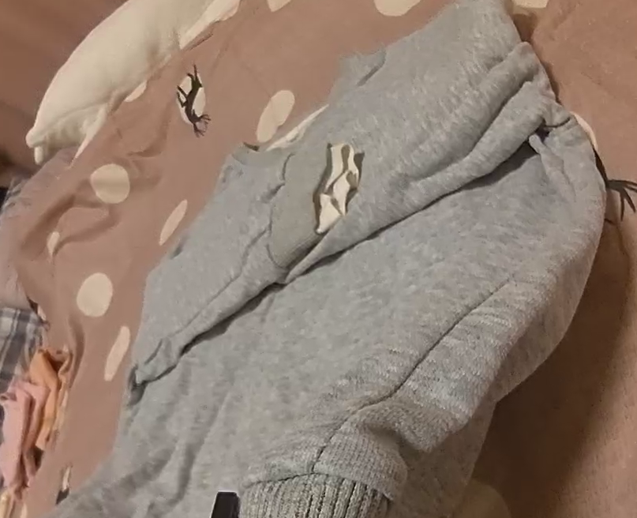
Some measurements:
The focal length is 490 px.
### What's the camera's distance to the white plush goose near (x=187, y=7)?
751 millimeters

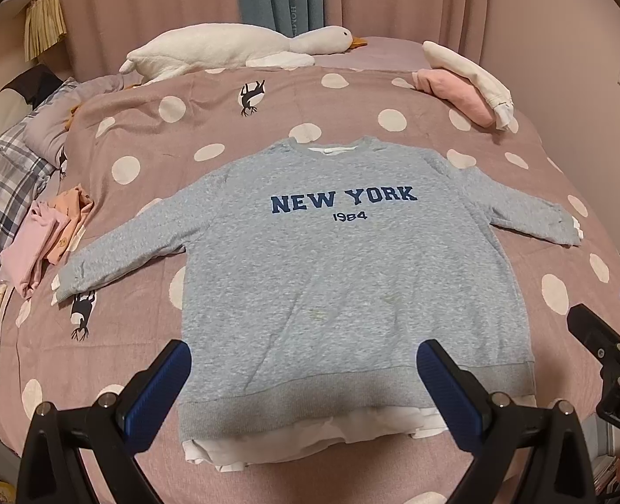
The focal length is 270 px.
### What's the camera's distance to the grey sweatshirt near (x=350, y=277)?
303 millimeters

